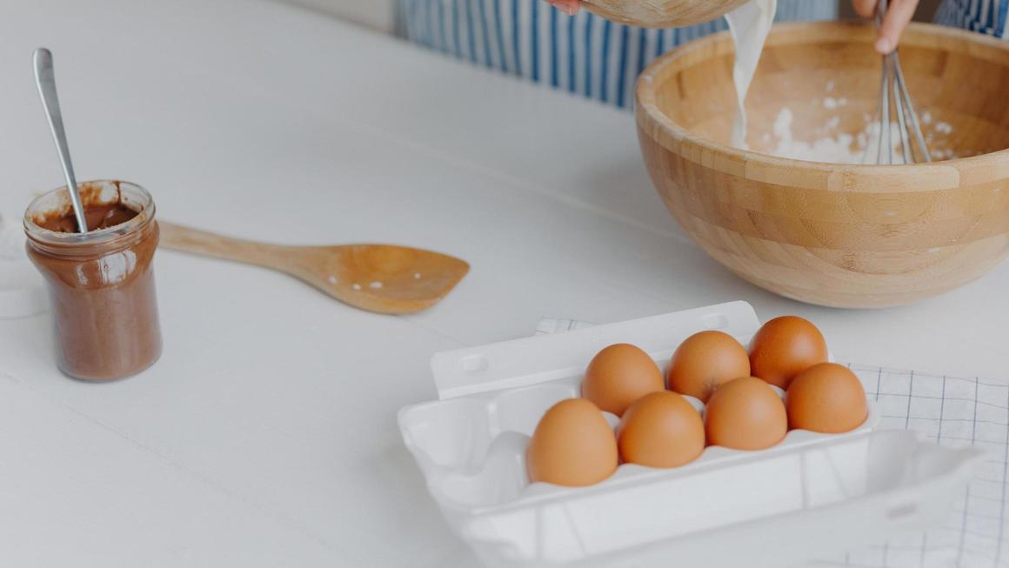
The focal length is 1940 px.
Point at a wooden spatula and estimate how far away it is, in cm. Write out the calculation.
Position in the image: (337, 268)
Edges: (160, 237), (454, 286)
Span in the image = √((454 - 160)² + (286 - 237)²) = 298 px
Actual span ≈ 19.2 cm
Depth = focal length × actual span / span in the image = 1940 × 19.2 / 298 = 125.0 cm
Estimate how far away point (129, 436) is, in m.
1.10
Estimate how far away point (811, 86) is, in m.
1.40
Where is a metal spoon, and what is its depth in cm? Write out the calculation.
Position in the image: (57, 129)
Edges: (38, 48), (83, 232)
Span in the image = √((83 - 38)² + (232 - 48)²) = 189 px
Actual span ≈ 10.9 cm
Depth = focal length × actual span / span in the image = 1940 × 10.9 / 189 = 111.9 cm
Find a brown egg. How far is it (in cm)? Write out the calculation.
Position in the image: (661, 431)
Edges: (618, 437), (704, 426)
Span in the image = √((704 - 618)² + (437 - 426)²) = 87 px
Actual span ≈ 4.4 cm
Depth = focal length × actual span / span in the image = 1940 × 4.4 / 87 = 98.1 cm
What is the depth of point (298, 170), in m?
1.41
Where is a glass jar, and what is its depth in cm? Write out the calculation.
Position in the image: (98, 278)
Edges: (86, 181), (114, 377)
Span in the image = √((114 - 86)² + (377 - 181)²) = 198 px
Actual span ≈ 11.5 cm
Depth = focal length × actual span / span in the image = 1940 × 11.5 / 198 = 112.7 cm
